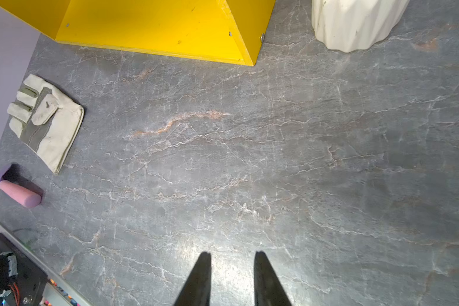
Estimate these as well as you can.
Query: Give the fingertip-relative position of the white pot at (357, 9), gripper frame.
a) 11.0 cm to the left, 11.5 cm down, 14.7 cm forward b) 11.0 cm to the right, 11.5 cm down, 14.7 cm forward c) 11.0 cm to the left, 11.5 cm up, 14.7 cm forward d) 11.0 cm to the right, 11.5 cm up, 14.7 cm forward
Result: d) 11.0 cm to the right, 11.5 cm up, 14.7 cm forward
